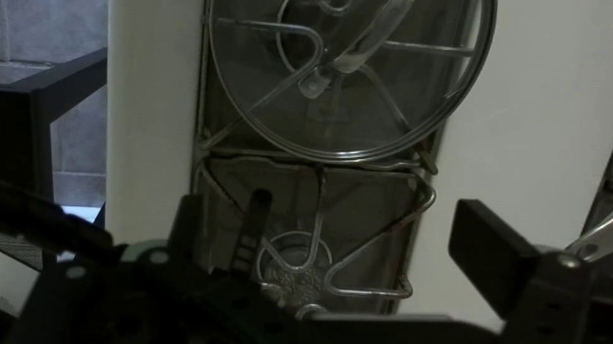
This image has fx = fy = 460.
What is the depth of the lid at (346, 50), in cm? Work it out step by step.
Actual size ~ 20.6 cm
Endpoints: (212, 50), (487, 50)
Size in pixels = 487 - 212 = 275 px
Distance from the camera = focal length * actual size / size in pixels = 460 * 20.6 / 275 = 34.5 cm
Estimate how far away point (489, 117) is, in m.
0.411
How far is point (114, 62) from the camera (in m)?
0.367
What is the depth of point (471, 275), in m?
0.148
